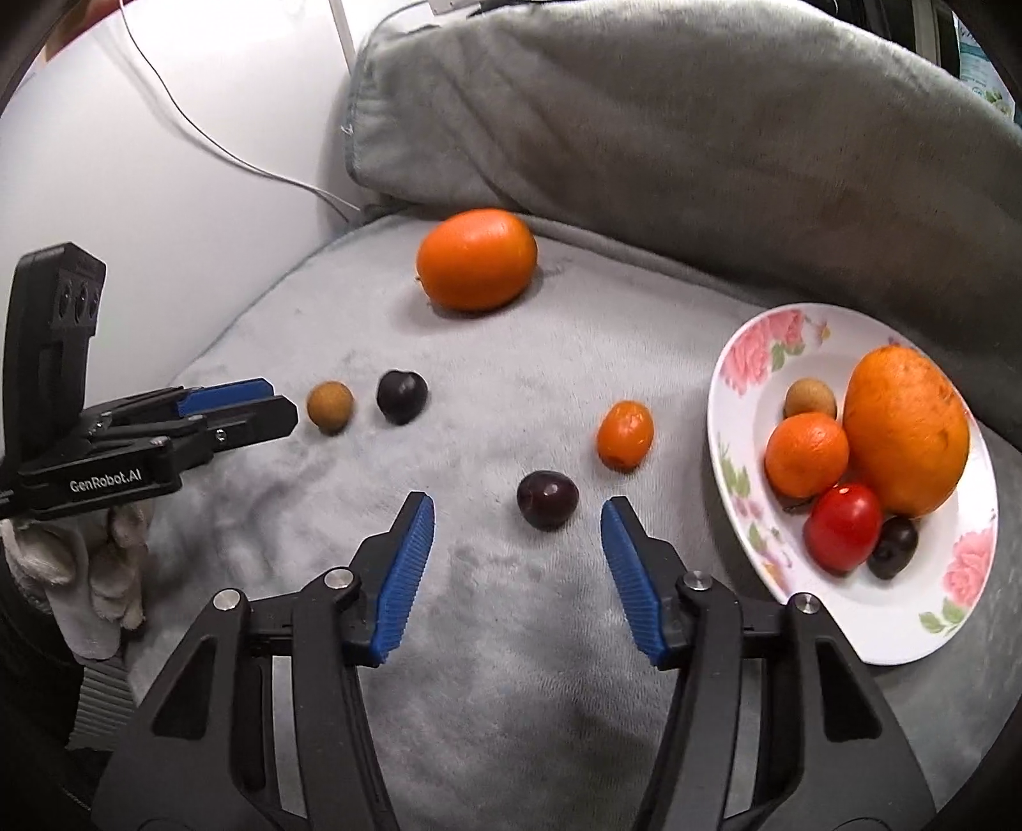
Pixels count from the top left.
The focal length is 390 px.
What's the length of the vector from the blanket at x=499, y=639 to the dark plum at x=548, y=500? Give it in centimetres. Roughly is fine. Best guess: 6 cm.
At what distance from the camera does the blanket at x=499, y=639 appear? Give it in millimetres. The blanket at x=499, y=639 sits about 124 mm away.
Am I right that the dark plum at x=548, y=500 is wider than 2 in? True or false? False.
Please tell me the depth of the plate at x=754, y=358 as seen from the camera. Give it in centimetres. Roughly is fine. It's about 16 cm away.
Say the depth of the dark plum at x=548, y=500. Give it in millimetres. The dark plum at x=548, y=500 sits about 142 mm away.
